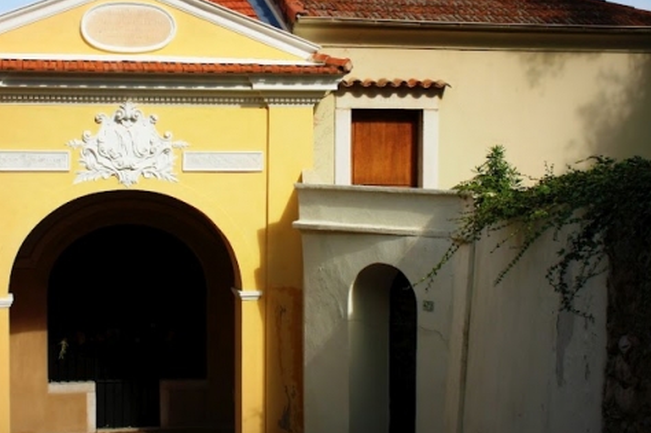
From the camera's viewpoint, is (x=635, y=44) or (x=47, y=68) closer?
(x=47, y=68)

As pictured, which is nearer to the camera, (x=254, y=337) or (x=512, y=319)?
(x=512, y=319)

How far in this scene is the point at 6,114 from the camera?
42.3 feet

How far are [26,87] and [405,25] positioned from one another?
527 centimetres

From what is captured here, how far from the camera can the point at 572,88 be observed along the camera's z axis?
16.1 m

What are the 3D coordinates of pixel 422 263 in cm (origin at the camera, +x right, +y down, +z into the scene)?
(105, 50, 1204)

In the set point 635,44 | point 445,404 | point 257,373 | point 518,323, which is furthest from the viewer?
point 635,44

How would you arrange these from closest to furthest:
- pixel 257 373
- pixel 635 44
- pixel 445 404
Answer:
1. pixel 445 404
2. pixel 257 373
3. pixel 635 44

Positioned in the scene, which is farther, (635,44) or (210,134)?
(635,44)

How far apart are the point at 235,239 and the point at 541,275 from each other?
5.83 meters

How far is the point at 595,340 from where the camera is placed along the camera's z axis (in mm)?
7287

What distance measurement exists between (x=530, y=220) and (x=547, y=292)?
21.8 inches

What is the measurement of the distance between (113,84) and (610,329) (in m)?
7.66

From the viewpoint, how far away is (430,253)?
1197 centimetres

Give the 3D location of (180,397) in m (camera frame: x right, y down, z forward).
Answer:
(-2.15, 2.68, 16.30)

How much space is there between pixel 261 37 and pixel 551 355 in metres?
6.66

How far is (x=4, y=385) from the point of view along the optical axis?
12.9m

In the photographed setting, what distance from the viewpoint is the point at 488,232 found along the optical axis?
10.0 metres

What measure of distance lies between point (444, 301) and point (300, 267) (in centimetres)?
258

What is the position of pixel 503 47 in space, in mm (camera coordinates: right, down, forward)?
(2527, -2406, 15806)

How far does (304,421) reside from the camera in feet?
43.6

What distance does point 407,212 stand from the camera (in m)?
12.1

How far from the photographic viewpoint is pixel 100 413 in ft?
52.7
